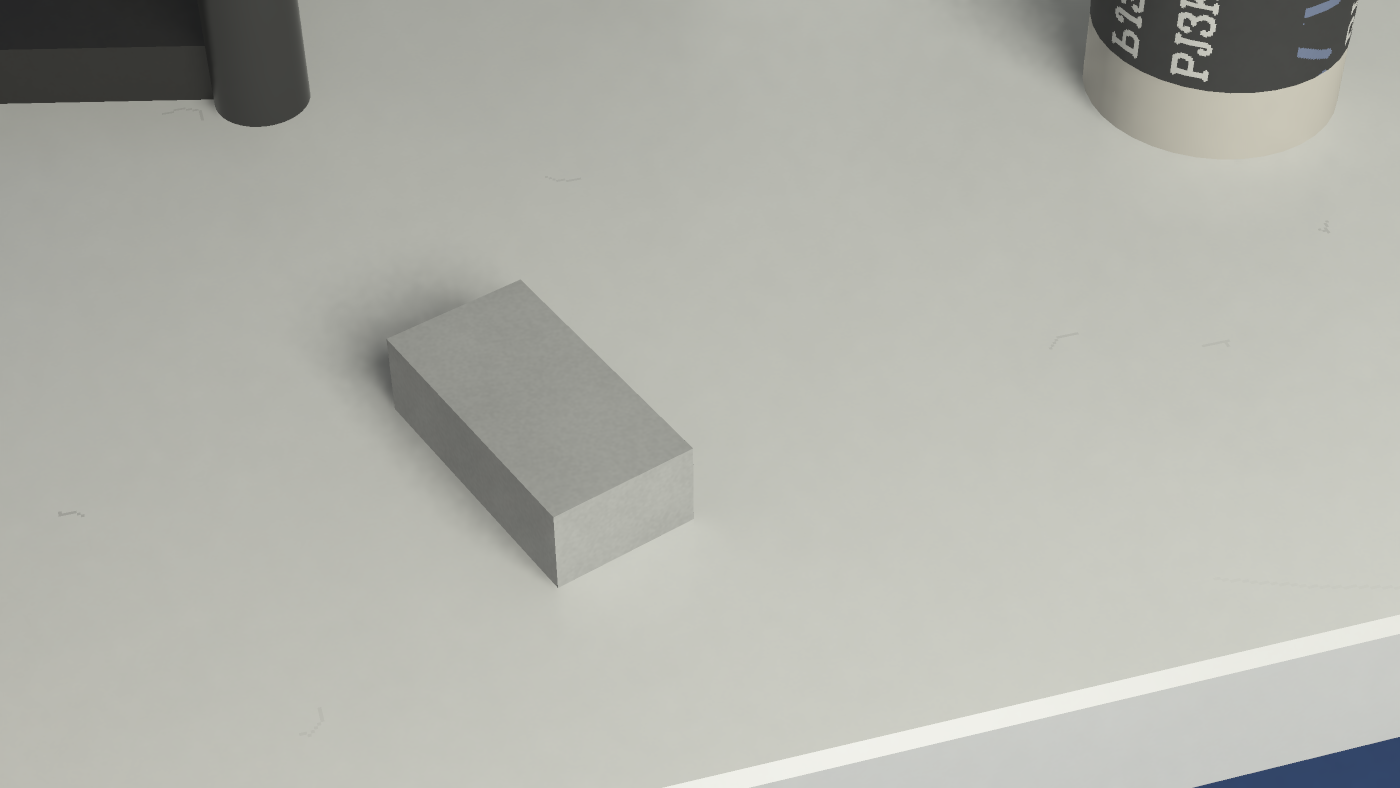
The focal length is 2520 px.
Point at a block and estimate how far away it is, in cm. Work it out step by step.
Location: (542, 431)
Endpoints: (471, 491), (608, 366)
Size in pixels = sqrt((608 - 471)**2 + (491 - 366)**2) = 185 px
Real size ~ 2.9 cm
Depth = focal length * real size / size in pixels = 2520 * 2.9 / 185 = 39.5 cm
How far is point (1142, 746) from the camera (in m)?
0.381
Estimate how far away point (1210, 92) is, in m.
0.454
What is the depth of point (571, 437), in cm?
38.8
